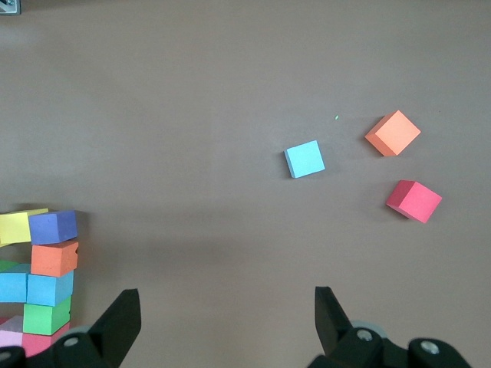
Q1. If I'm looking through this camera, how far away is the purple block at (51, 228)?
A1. About 589 mm from the camera.

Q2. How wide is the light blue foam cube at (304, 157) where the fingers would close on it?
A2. Maybe 65 mm.

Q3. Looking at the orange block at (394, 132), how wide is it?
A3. 77 mm, roughly.

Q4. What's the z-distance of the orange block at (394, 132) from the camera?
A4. About 557 mm.

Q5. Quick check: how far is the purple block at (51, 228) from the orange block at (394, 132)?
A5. Just about 696 mm.

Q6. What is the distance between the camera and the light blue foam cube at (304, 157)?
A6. The depth is 562 mm.

